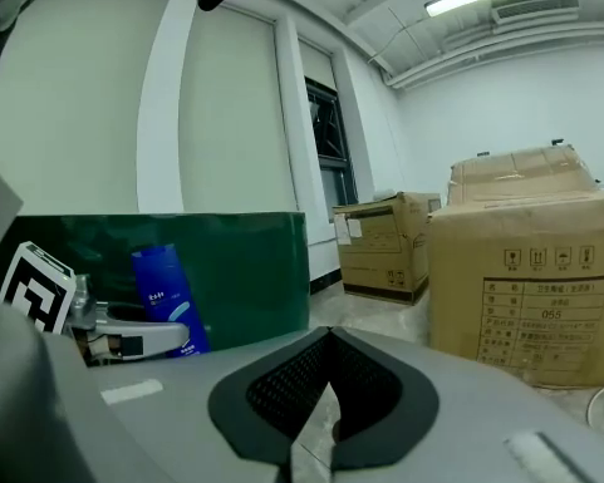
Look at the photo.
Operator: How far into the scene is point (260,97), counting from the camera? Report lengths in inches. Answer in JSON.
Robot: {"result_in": 48.3}
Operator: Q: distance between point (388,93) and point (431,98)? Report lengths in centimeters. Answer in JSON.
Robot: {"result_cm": 68.7}
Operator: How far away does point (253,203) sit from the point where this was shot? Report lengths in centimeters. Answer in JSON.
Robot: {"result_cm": 120.0}
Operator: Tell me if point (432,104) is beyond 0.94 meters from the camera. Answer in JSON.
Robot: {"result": true}
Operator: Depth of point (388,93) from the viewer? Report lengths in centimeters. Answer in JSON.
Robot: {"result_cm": 220.7}
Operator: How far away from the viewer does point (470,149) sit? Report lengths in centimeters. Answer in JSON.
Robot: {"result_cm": 182.6}
